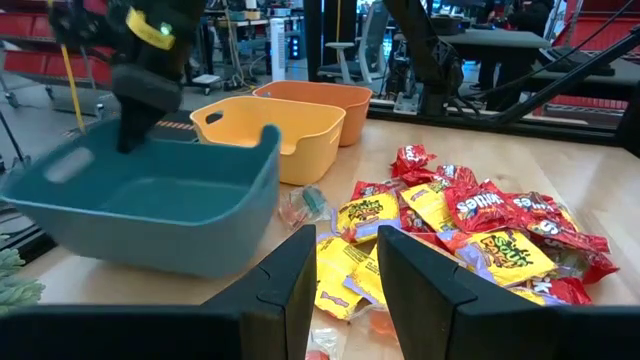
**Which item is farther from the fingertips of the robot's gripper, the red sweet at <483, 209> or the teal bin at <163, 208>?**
The teal bin.

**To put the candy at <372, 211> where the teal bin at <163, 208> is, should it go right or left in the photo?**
Left.

